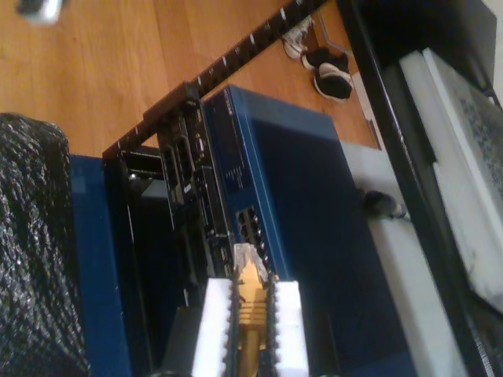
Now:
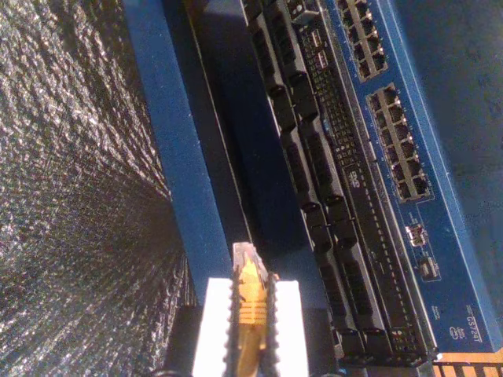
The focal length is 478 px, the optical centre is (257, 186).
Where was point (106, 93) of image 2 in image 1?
[45, 278]
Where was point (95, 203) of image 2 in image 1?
out of view
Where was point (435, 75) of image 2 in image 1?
[309, 289]
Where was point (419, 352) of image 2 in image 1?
out of view
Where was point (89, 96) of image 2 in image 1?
[30, 281]
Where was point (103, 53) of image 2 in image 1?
[48, 244]
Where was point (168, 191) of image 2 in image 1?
[87, 365]
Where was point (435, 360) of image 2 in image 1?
out of view
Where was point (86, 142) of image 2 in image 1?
[21, 323]
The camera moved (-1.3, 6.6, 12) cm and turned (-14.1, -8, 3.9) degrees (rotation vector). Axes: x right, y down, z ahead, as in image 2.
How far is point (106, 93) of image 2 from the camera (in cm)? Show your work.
In image 1: (45, 278)
Lens distortion: small
Without the rotation = (45, 278) rotated by (14.1, 8, -3.9) degrees = (126, 169)
Parallax in y = 169 - 93 = 76 px
Pixels from centre = 169 - 186 = -17 px
Depth = (focal length × move down - pixels from centre × move ahead) / parallax = (478 × 6.6 - (-17) × 12) / 76 = (3154.8 - (-204)) / 76 = 3358.8 / 76 = 44.2 cm
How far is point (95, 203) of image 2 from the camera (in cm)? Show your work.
In image 1: out of view, so can't triangulate
Estimated depth ≈ 42.3 cm
